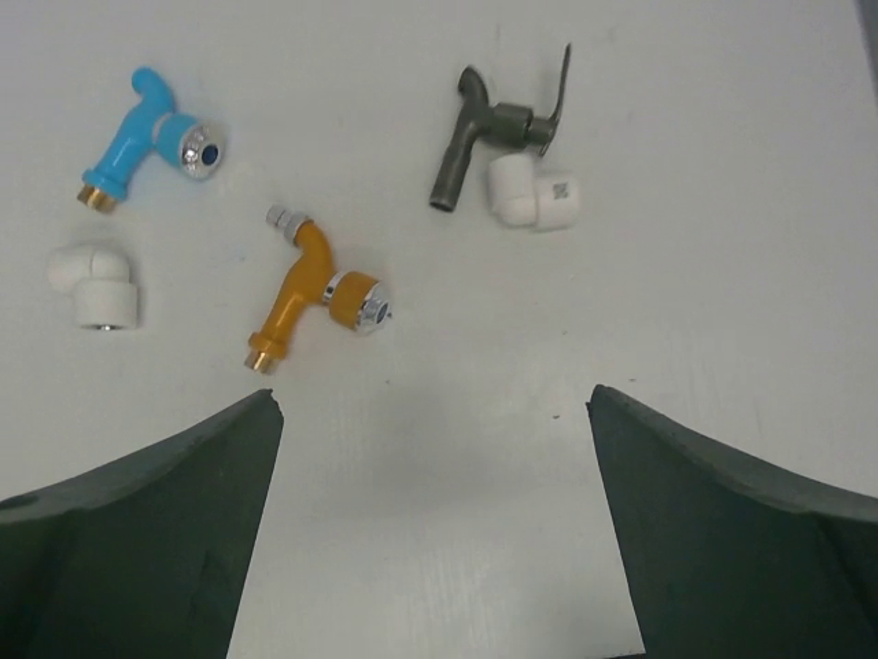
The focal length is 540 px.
Which edge should a side-to-side scan start from, right or left, if the blue faucet @ (144,136) is meant to come ahead of the orange faucet @ (310,290)? Return JSON.
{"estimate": "left"}
If a marble started at the blue faucet @ (144,136) and rolled straight toward the right edge of the photo, would it cross the photo's centre line? Return JSON.
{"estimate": "yes"}
